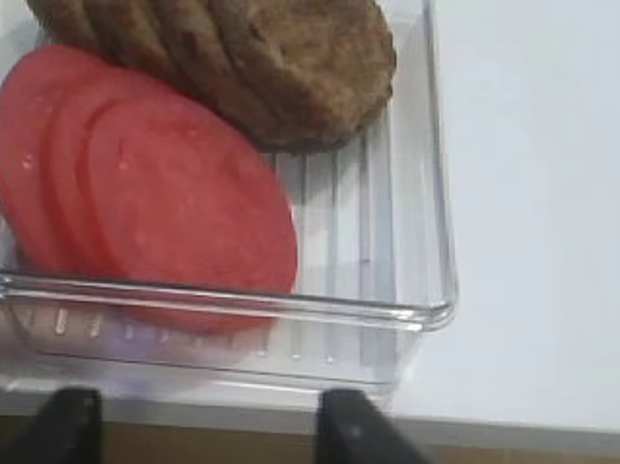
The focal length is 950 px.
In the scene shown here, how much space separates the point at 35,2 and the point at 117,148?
2.56 inches

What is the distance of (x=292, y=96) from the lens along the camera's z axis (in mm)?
319

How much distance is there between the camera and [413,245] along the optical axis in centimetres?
33.2

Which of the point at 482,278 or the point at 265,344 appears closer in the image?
the point at 265,344

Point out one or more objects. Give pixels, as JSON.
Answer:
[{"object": "clear ribbed tub", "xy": [413, 245]}]

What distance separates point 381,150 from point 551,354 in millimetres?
97

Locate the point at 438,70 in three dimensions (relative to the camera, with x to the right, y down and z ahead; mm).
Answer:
(50, -63, 384)

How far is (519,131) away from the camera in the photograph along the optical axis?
1.228 ft

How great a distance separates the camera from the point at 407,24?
39.0 cm

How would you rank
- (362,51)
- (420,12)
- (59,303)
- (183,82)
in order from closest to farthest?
(59,303)
(183,82)
(362,51)
(420,12)

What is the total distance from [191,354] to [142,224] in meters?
0.04

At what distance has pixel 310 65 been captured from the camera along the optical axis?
0.33m

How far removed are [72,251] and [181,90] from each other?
0.266 ft

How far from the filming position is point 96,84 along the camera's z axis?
29.3 centimetres

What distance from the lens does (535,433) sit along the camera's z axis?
0.30 m

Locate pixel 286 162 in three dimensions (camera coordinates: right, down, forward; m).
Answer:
(-0.009, -0.026, 0.352)

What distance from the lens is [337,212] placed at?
0.34m

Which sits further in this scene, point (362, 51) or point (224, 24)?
point (362, 51)
